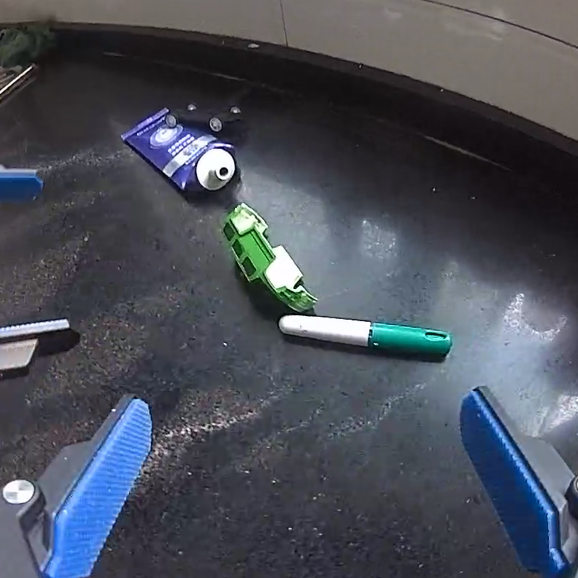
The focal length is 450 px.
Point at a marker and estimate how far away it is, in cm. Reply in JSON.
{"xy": [387, 337], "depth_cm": 24.7}
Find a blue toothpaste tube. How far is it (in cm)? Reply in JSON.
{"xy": [193, 159], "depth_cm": 34.5}
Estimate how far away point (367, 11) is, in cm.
30.3
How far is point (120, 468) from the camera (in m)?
0.094
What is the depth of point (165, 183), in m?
0.352
